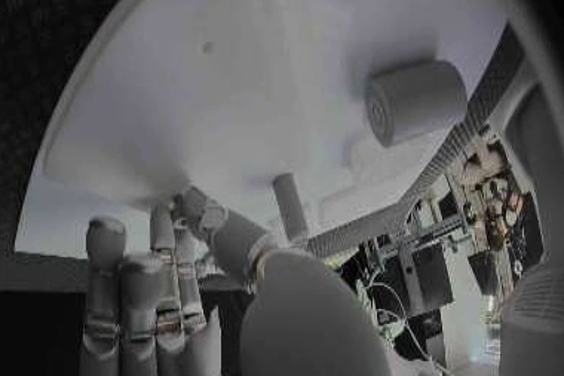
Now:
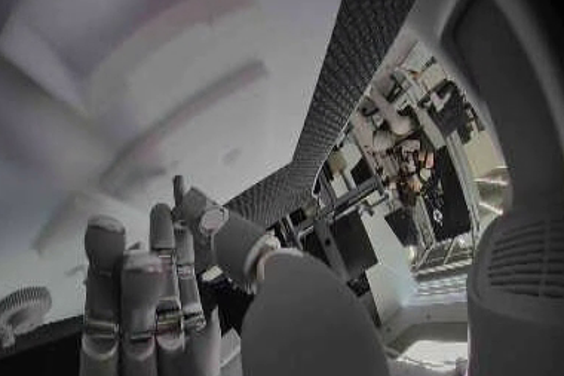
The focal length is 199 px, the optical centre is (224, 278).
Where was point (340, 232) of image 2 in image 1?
[422, 263]
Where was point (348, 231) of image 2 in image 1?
[429, 263]
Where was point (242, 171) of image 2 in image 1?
[371, 206]
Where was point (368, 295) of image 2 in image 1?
[440, 337]
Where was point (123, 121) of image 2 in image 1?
[349, 181]
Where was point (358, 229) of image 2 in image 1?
[439, 264]
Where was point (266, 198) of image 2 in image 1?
[373, 222]
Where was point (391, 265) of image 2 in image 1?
[466, 309]
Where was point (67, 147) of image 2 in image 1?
[327, 185]
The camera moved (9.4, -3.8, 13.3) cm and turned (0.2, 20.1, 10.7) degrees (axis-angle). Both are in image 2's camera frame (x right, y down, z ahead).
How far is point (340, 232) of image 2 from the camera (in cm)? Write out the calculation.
Same point in image 1: (422, 263)
Lens distortion: too large to triangulate
Depth ≈ 110.9 cm
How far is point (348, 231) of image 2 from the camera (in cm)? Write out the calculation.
Same point in image 1: (429, 263)
Lens distortion: too large to triangulate
Depth ≈ 109.9 cm
